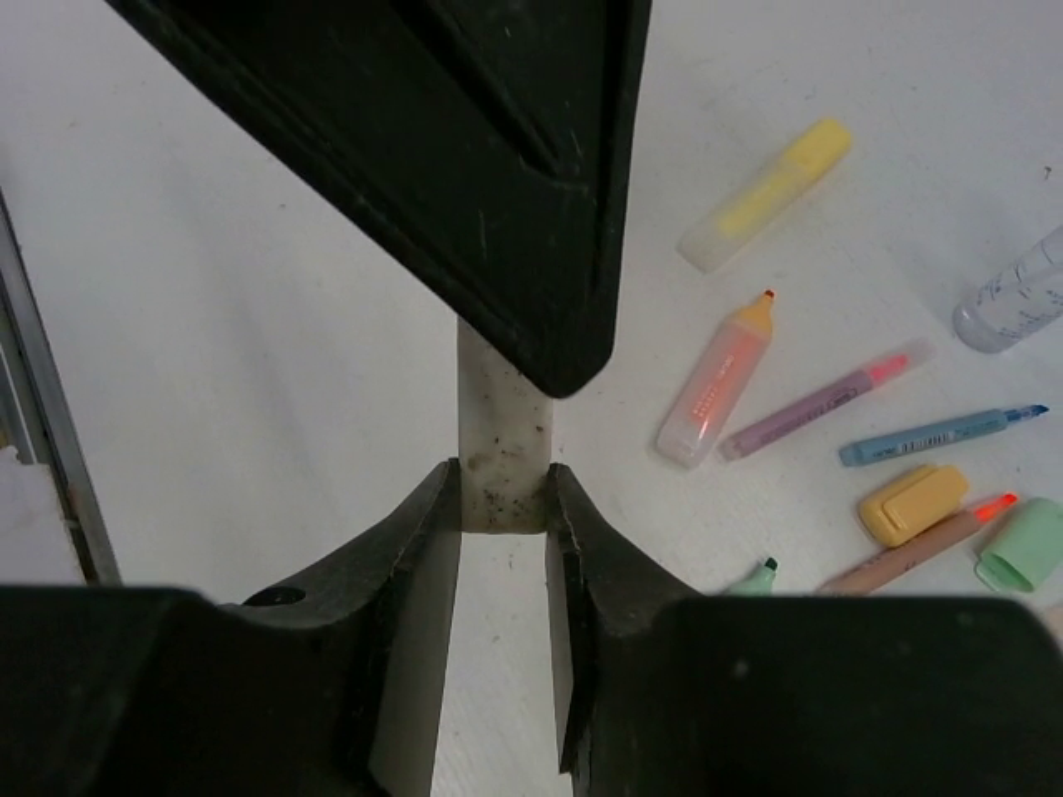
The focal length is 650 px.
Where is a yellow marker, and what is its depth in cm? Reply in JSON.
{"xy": [710, 241], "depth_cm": 33.9}
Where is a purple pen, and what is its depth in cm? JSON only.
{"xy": [894, 364], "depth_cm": 31.9}
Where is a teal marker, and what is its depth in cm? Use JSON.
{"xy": [990, 422], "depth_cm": 30.5}
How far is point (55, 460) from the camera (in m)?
0.301
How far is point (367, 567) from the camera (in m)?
0.087
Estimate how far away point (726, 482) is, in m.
0.302
